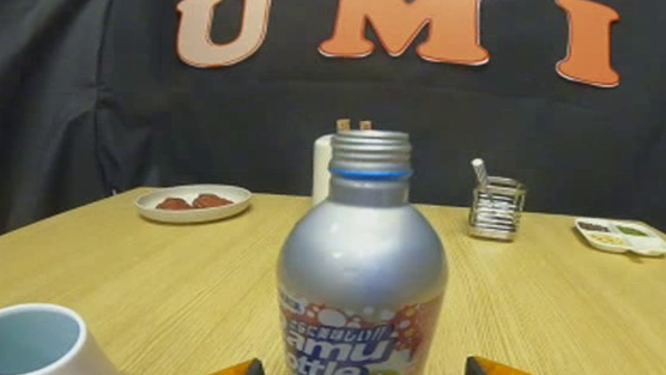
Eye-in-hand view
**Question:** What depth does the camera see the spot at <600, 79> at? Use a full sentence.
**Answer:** Along the camera's viewing axis, the spot at <600, 79> is 68.6 cm out.

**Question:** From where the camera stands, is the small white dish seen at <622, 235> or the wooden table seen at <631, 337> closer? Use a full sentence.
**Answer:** Of the small white dish seen at <622, 235> and the wooden table seen at <631, 337>, the camera is closer to the wooden table.

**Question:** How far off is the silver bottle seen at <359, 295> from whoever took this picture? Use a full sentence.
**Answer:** The estimated depth of the silver bottle seen at <359, 295> from the camera is 13.4 cm.

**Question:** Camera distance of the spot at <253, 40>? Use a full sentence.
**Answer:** The camera is separated from the spot at <253, 40> by 85.9 cm.

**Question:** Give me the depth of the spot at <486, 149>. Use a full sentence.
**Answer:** Along the camera's viewing axis, the spot at <486, 149> is 78.7 cm out.

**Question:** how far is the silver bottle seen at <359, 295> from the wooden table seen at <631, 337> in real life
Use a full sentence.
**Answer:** A string stretched from the wooden table seen at <631, 337> to the silver bottle seen at <359, 295> would measure 32.0 cm.

